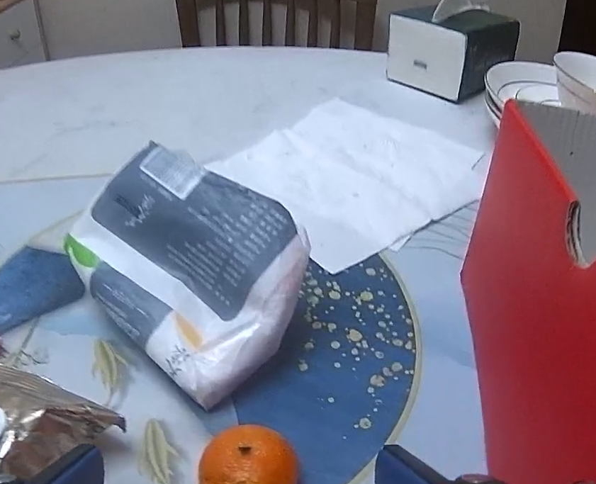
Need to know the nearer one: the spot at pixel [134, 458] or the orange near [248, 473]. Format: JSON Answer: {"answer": "orange near [248, 473]"}
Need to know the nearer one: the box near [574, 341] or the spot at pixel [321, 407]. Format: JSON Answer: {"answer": "box near [574, 341]"}
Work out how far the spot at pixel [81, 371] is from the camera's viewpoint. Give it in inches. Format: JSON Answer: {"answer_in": 9.0}
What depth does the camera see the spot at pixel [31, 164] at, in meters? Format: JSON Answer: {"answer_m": 0.391}
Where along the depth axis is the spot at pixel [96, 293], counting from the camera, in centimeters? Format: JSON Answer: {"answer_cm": 23.2}
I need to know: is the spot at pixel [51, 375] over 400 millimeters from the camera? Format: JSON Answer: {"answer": false}
